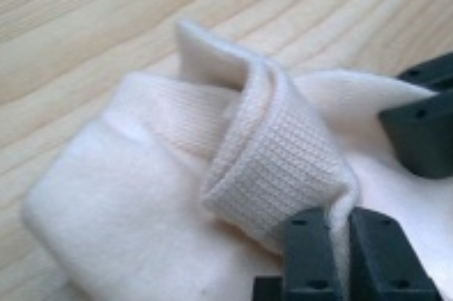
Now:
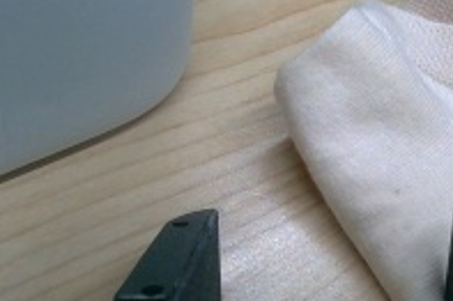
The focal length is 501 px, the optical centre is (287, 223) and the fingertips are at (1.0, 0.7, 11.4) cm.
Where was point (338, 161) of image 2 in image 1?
[120, 287]
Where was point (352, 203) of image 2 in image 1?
out of view
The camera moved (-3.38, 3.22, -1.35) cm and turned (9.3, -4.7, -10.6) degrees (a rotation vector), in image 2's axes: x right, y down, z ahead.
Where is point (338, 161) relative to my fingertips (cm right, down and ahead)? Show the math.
Same point in image 1: (120, 287)
Lens distortion: small
With the camera's turn undone = (120, 287) rotated by (-9.3, 4.7, 10.6) degrees = (144, 340)
Shift in x = 144 - 338 = -194 px
Pixels from centre = 144 - 287 = -143 px
Depth = (focal length × move right - pixels from centre × move ahead) / shift = (501 × (-3.38) - (-143) × (-1.35)) / (-194) = (-1693.38 - 193.05) / (-194) = -1886.43 / (-194) = 9.7 cm
Right of the camera = (x - centre x) × depth / focal length = (338 - 287) × 9.7 / 501 = 1.0 cm
Down from the camera = (y - centre y) × depth / focal length = (161 - 223) × 9.7 / 501 = -1.2 cm
From the fingertips = (right, down, depth) - fingertips = (1.0, -1.2, 9.7) - (1.0, 0.7, 11.4) = (0.0, -1.9, -1.7) cm
Between the fingers? no
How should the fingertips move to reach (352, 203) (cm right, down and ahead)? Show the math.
Same point in image 1: out of view, so can't triangulate
Depth by eye ≈ 10.4 cm
Right of the camera = (x - centre x) × depth / focal length = (352 - 287) × 10.4 / 501 = 1.3 cm
Down from the camera = (y - centre y) × depth / focal length = (203 - 223) × 10.4 / 501 = -0.4 cm
From the fingertips = (right, down, depth) - fingertips = (1.3, -0.4, 10.4) - (1.0, 0.7, 11.4) = (0.3, -1.1, -1.0) cm
Between the fingers? maybe
